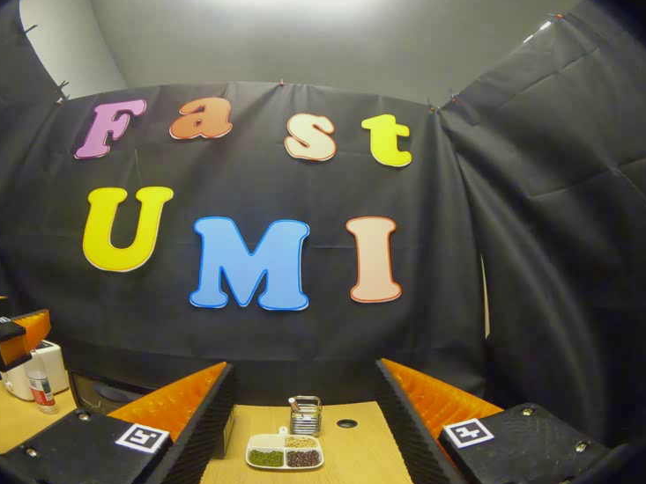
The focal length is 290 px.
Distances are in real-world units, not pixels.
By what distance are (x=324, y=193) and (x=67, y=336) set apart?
1020 mm

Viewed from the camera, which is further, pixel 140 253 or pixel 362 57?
pixel 362 57

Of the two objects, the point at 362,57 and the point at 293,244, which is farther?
the point at 362,57

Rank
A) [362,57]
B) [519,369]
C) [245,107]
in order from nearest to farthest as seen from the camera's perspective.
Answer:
[519,369] < [245,107] < [362,57]

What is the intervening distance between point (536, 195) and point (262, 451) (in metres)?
1.032

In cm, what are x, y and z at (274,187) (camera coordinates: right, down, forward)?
(-14.4, -18.6, 82.7)

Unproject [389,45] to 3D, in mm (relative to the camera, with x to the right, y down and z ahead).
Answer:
(585, -1797, 1711)

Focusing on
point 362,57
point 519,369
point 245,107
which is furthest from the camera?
point 362,57

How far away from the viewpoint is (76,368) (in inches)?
22.30

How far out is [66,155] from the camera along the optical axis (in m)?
0.751

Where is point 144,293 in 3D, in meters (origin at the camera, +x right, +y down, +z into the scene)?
(-0.513, 0.169, 0.689)

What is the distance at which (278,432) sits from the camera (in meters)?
0.506

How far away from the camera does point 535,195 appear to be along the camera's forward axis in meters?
0.680

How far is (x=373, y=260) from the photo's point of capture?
2.665 ft

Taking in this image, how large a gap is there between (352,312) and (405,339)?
0.195 m

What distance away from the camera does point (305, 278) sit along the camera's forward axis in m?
0.765

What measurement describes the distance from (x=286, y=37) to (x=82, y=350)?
252.5 cm

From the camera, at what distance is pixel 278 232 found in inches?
31.01

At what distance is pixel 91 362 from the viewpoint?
1.935ft

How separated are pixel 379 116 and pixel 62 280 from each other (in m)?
1.346

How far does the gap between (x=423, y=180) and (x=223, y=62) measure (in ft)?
6.719

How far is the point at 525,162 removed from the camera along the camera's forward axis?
70.8 cm
